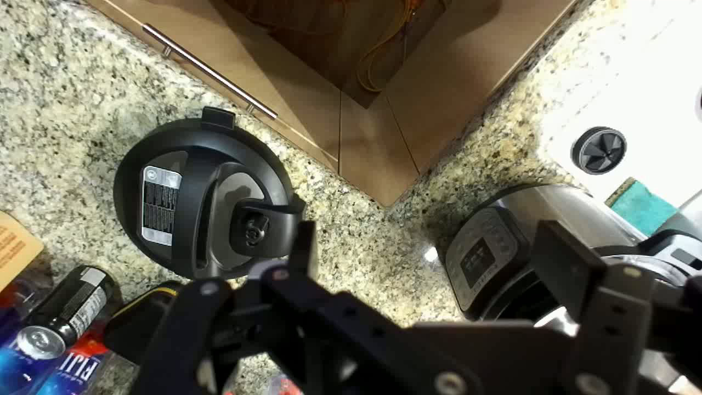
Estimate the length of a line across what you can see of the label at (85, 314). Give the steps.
Real size ~ 6.5 cm
Endpoints: (74, 328), (104, 293)
Size in pixels = sqrt((104 - 74)**2 + (328 - 293)**2) = 46 px
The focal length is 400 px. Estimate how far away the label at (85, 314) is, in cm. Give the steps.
Depth = focal length * real size / size in pixels = 400 * 6.5 / 46 = 56.5 cm
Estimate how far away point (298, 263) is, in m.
0.125
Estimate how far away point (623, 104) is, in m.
0.502
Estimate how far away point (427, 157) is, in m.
0.645
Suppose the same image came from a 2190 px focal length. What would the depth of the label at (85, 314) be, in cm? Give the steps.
Depth = focal length * real size / size in pixels = 2190 * 6.5 / 46 = 309.5 cm
